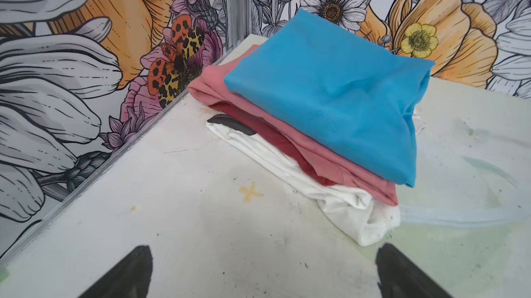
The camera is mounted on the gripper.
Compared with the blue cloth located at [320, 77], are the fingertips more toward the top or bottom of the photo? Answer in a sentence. The fingertips are nearer the bottom of the photo than the blue cloth located at [320, 77].
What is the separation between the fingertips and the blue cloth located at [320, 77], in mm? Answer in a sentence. That's about 177 millimetres.
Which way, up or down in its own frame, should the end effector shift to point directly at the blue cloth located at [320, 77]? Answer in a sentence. Go up.
